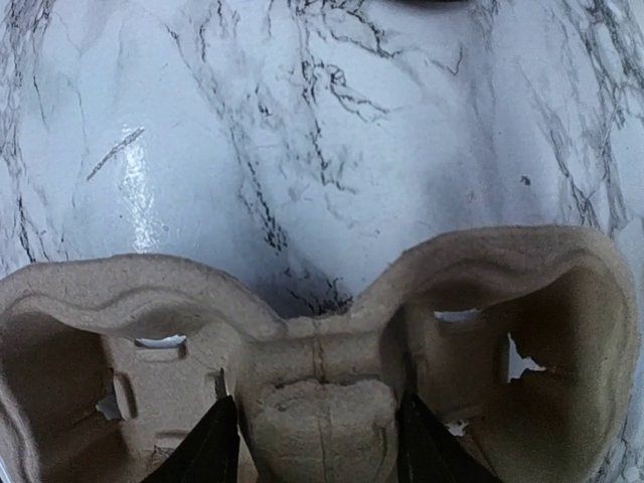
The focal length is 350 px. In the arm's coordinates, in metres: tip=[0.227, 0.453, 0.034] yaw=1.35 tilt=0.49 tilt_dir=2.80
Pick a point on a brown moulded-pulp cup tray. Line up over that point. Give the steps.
Brown moulded-pulp cup tray: pixel (316, 384)
Going straight down, the gripper lands at: (317, 414)
Gap right in the picture ≈ -0.001 m
Gap up in the picture ≈ 0.018 m
Picture right, in the arm's axes = (cos(yaw), sin(yaw)) = (cos(1.35), sin(1.35)) = (0.219, 0.976)
Picture up, in the arm's axes = (-sin(yaw), cos(yaw)) = (-0.976, 0.219)
Move = gap right × picture right + gap up × picture up = -0.001 × (0.219, 0.976) + 0.018 × (-0.976, 0.219) = (-0.018, 0.003) m
New position = tip + move = (0.227, 0.453) + (-0.018, 0.003) = (0.209, 0.456) m
Length of the move = √((-0.018)² + 0.003²) = 0.018 m
Lined up before the move (within 0.02 m)? 0.018 < 0.02, so yes
